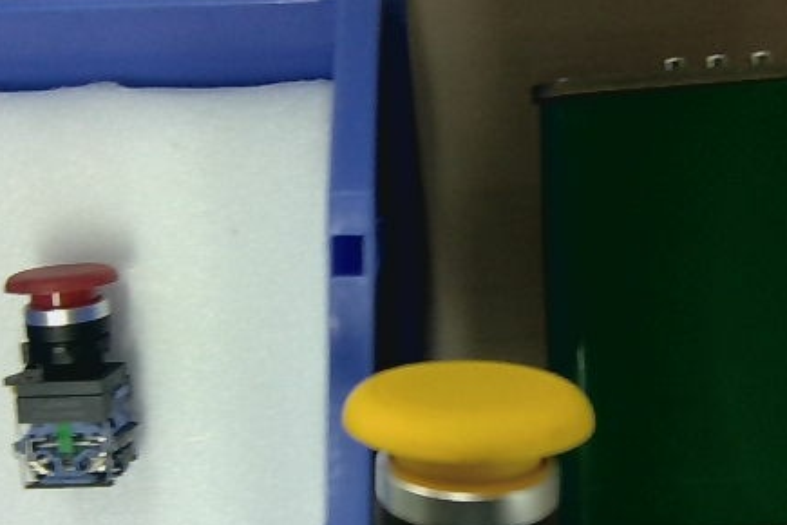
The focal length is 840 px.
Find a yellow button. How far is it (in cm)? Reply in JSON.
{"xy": [469, 424], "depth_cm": 13.5}
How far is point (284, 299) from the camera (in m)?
0.322
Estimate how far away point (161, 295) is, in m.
0.323
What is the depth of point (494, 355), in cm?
35.6
